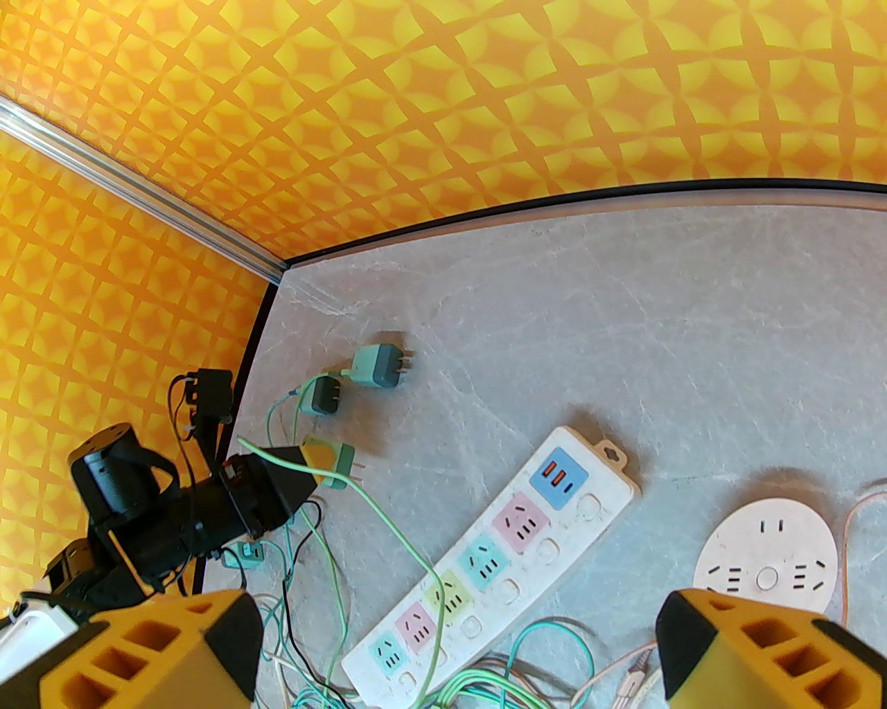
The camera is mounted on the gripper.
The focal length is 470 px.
(1) Please say if the plug at (377, 365) is on the left or right of the tool.
Solution: Left
